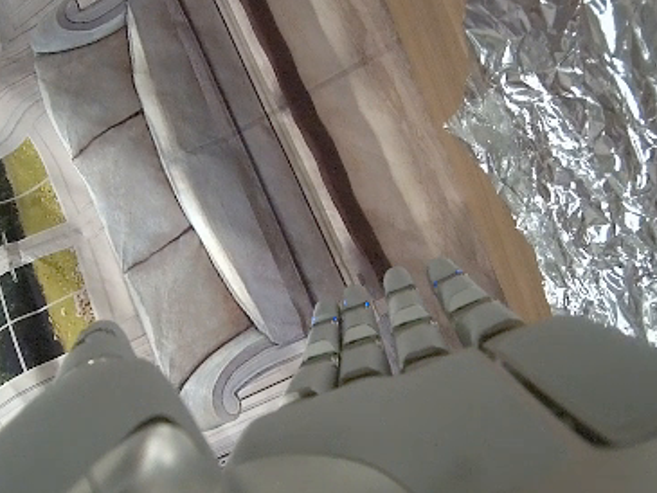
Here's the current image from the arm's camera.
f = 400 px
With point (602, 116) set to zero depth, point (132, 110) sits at 334 mm.
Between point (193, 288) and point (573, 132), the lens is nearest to point (573, 132).
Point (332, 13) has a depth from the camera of 626 mm.
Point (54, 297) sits 587 mm from the camera.
